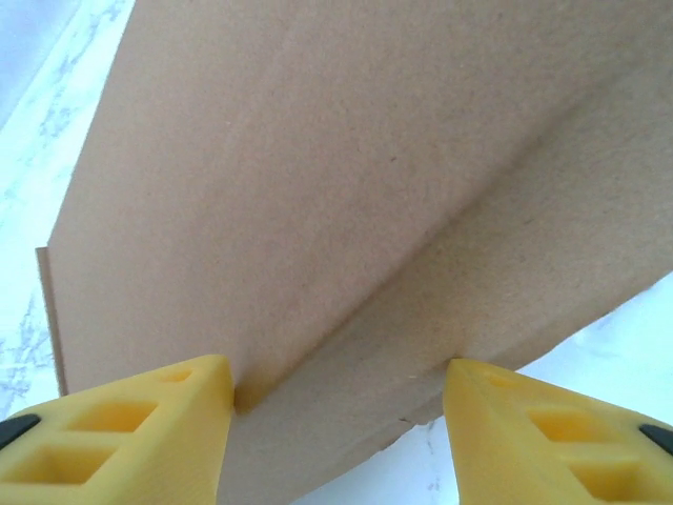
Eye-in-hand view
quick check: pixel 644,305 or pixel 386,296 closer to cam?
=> Pixel 386,296
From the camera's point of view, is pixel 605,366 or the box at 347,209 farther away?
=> Pixel 605,366
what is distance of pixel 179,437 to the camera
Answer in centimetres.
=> 6.7 cm
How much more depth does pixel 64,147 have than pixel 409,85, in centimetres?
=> 26.3 cm
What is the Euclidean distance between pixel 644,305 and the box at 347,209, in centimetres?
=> 13.4 cm
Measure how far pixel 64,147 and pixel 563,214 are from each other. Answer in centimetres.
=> 37.5 cm
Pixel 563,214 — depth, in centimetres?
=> 6.7 cm
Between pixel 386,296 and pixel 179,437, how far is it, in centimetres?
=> 4.2 cm
